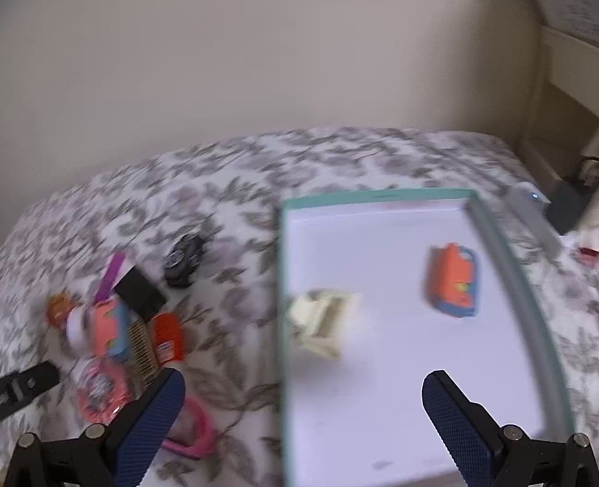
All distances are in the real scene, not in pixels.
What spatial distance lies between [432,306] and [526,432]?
14.5 cm

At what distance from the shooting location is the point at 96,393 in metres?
0.183

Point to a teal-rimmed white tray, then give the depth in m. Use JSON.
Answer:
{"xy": [524, 294], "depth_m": 0.204}

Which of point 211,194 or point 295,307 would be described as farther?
point 211,194

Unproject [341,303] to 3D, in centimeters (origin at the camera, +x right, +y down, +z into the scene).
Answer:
(3.2, 4.5, 21.0)

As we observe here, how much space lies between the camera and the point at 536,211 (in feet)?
0.862

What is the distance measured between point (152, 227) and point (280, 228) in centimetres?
18.4

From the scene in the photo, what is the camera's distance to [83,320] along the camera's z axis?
223mm

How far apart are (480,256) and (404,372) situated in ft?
0.506

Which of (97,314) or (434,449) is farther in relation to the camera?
(97,314)

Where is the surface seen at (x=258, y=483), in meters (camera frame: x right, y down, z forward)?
(-0.031, 0.169, 0.150)

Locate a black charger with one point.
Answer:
(567, 208)

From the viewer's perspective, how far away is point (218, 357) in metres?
0.224

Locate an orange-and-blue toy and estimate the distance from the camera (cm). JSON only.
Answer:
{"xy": [455, 282], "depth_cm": 21.8}

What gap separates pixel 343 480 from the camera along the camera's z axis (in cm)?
14.5

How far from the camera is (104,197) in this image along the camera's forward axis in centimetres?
45.9

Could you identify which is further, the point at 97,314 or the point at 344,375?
the point at 97,314

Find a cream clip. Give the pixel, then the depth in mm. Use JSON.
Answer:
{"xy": [322, 320], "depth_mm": 208}

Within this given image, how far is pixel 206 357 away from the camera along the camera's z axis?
22.5cm

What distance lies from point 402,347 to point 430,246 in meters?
0.117

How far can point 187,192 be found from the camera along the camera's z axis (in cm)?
39.3
